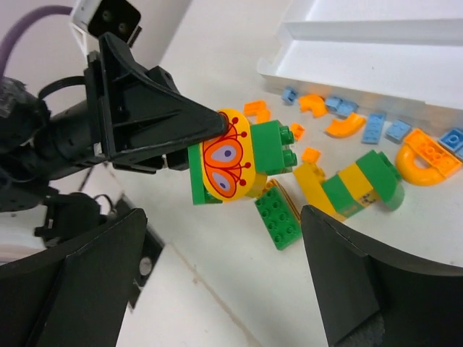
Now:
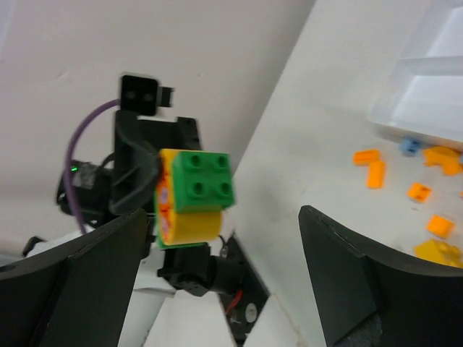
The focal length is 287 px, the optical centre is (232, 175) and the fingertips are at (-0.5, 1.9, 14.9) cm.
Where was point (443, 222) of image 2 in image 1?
[313, 152]
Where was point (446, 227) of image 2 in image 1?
[315, 155]
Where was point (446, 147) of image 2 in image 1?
[316, 94]
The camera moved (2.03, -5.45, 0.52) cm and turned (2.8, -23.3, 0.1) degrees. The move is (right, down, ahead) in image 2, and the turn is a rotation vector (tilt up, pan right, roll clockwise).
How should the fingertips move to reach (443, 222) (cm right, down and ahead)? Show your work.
Match in image 1: (313, 152)
Lens distortion: small
Corrected for the turn = (313, 152) rotated by (-2.8, 23.3, -0.1) degrees = (464, 162)
Disparity in y = 162 - 222 = -60 px
Pixels from centre = 162 - 175 = -13 px
Depth = (focal length · move down - pixels from centre · move ahead) / disparity = (287 · (-5.45) - (-13) · 0.52) / (-60) = (-1564.15 - (-6.76)) / (-60) = -1557.39 / (-60) = 26.0 cm
Right of the camera ≈ 19.3 cm
Down from the camera ≈ 4.3 cm
From the fingertips = (right, down, depth) - fingertips = (19.3, 4.3, 26.0) - (-0.5, 1.9, 14.9) = (19.8, 2.4, 11.1) cm
If I closed now, would that point be between the fingertips? no
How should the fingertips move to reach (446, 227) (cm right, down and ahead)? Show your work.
Match in image 1: (315, 155)
Lens distortion: small
Corrected for the turn = (315, 155) rotated by (-2.8, 23.3, -0.1) degrees = (468, 166)
Disparity in y = 166 - 227 = -61 px
Pixels from centre = 166 - 175 = -9 px
Depth = (focal length · move down - pixels from centre · move ahead) / disparity = (287 · (-5.45) - (-9) · 0.52) / (-61) = (-1564.15 - (-4.68)) / (-61) = -1559.47 / (-61) = 25.6 cm
Right of the camera ≈ 19.4 cm
Down from the camera ≈ 4.7 cm
From the fingertips = (right, down, depth) - fingertips = (19.4, 4.7, 25.6) - (-0.5, 1.9, 14.9) = (19.9, 2.8, 10.7) cm
If I closed now, would that point be between the fingertips? no
